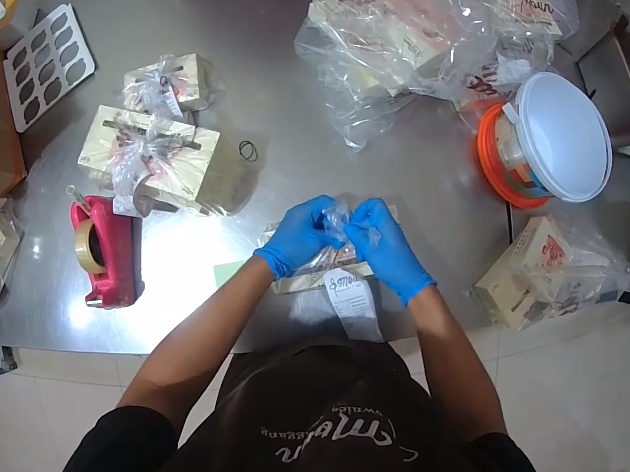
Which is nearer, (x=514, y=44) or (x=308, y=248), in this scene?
(x=308, y=248)

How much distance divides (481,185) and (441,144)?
0.114 metres

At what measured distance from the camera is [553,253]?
532 millimetres

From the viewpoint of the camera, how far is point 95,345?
584mm

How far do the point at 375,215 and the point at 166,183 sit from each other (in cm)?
29.0

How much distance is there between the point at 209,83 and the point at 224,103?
0.170 ft

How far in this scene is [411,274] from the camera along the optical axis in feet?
1.450

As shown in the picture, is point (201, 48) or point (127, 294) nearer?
point (127, 294)

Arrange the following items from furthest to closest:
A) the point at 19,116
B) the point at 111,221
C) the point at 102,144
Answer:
the point at 19,116 → the point at 111,221 → the point at 102,144

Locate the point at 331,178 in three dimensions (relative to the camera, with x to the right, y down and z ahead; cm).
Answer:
(3.1, -10.3, 62.0)

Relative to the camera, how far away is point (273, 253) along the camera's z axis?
455 mm

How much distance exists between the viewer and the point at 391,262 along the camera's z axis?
44.2 centimetres

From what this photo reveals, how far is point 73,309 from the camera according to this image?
57.8cm

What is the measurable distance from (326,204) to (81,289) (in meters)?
0.516

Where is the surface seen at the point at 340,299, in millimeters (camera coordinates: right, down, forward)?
(41, 98, 531)

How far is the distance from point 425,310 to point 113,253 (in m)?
0.498

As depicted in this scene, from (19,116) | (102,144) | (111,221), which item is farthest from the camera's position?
(19,116)

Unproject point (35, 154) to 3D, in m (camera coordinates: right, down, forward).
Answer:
(-0.624, -0.201, 0.582)

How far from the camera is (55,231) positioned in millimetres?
583

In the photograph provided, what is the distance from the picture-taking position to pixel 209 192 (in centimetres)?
49.2

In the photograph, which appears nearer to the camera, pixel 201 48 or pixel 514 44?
pixel 514 44

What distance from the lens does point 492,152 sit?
1.994ft

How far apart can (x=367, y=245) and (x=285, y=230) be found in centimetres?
11.2
